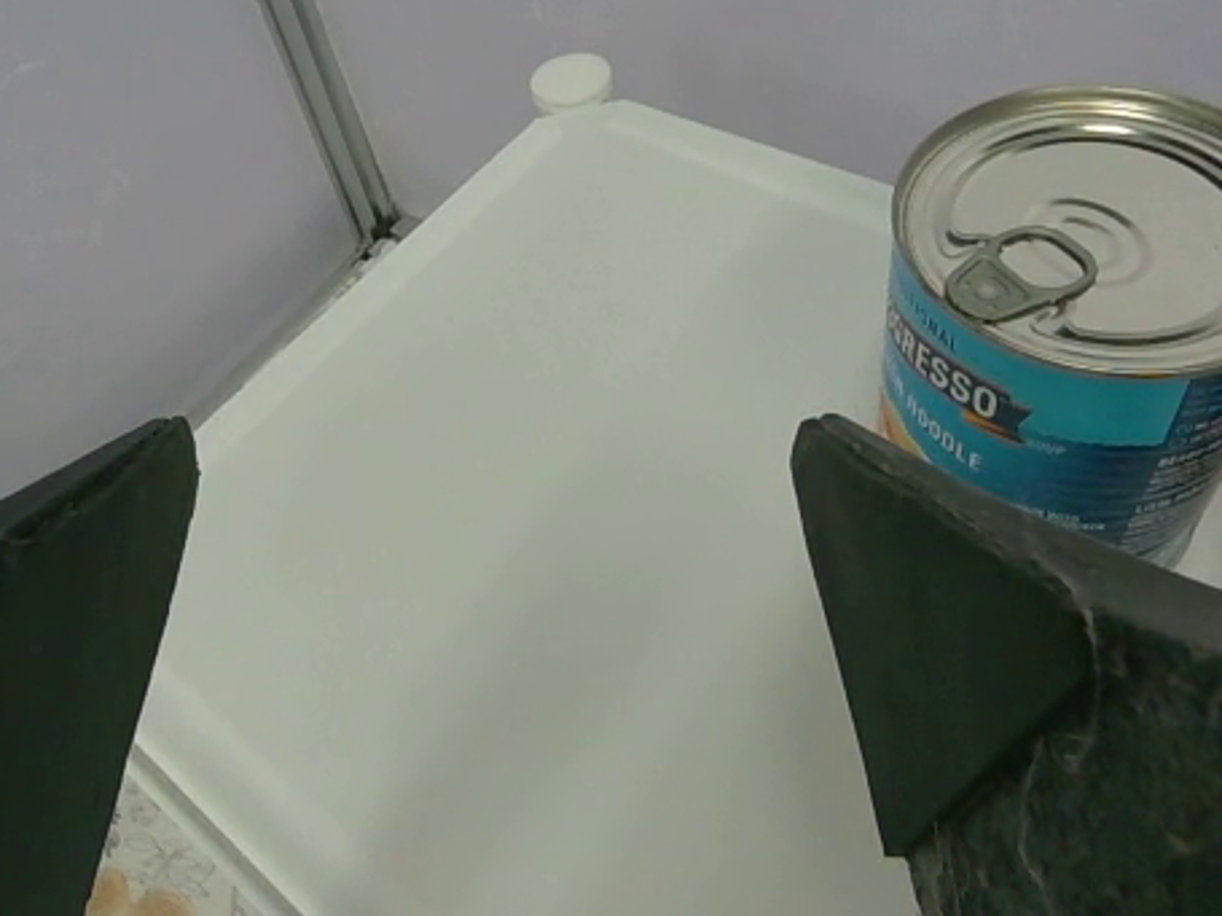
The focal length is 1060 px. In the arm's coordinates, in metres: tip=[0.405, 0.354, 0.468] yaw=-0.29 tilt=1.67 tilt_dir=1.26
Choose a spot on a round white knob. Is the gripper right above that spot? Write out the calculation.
Round white knob: pixel (565, 84)
Spot straight below the gripper: (631, 831)
Gap right in the picture ≈ -0.002 m
Gap up in the picture ≈ 0.298 m
Picture right, in the arm's axes = (cos(yaw), sin(yaw)) = (cos(-0.29), sin(-0.29)) = (0.958, -0.286)
Picture up, in the arm's axes = (-sin(yaw), cos(yaw)) = (0.286, 0.958)
Move = gap right × picture right + gap up × picture up = -0.002 × (0.958, -0.286) + 0.298 × (0.286, 0.958) = (0.083, 0.286) m
New position = tip + move = (0.405, 0.354) + (0.083, 0.286) = (0.488, 0.640) m
Length of the move = √(0.083² + 0.286²) = 0.298 m
Lined up (within 0.02 m)? 0.298 ≥ 0.02, so no
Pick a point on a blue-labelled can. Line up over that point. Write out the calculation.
Blue-labelled can: pixel (1115, 259)
Spot straight below the gripper: (631, 831)
Gap right in the picture ≈ 0.120 m
Gap up in the picture ≈ 0.069 m
Picture right, in the arm's axes = (cos(yaw), sin(yaw)) = (cos(-0.29), sin(-0.29)) = (0.958, -0.286)
Picture up, in the arm's axes = (-sin(yaw), cos(yaw)) = (0.286, 0.958)
Move = gap right × picture right + gap up × picture up = 0.120 × (0.958, -0.286) + 0.069 × (0.286, 0.958) = (0.135, 0.032) m
New position = tip + move = (0.405, 0.354) + (0.135, 0.032) = (0.540, 0.386) m
Length of the move = √(0.135² + 0.032²) = 0.139 m
Lined up before the move (within 0.02 m)? 0.139 ≥ 0.02, so no
